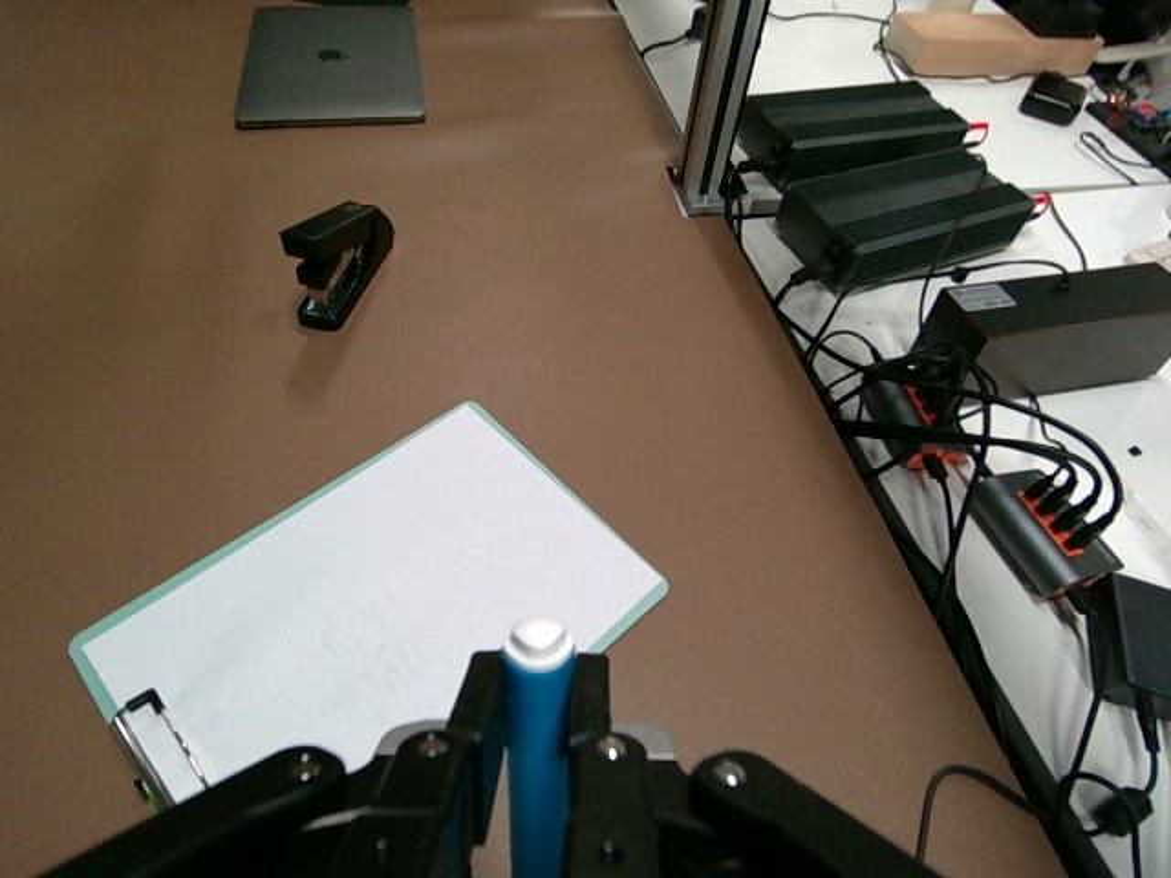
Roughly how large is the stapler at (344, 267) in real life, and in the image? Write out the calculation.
Physical size ≈ 8.2 cm
Edge pixels: (331, 209), (353, 305)
Apparent size = sqrt((353 - 331)^2 + (305 - 209)^2) = 98 px
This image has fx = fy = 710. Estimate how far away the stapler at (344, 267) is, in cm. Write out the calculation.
Depth = focal length * physical size / apparent size = 710 * 8.2 / 98 = 59.4 cm
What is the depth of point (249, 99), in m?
0.822
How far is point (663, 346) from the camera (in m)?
0.632
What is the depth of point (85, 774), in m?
0.386
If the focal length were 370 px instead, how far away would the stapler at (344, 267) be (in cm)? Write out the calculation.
Depth = focal length * physical size / apparent size = 370 * 8.2 / 98 = 31.0 cm
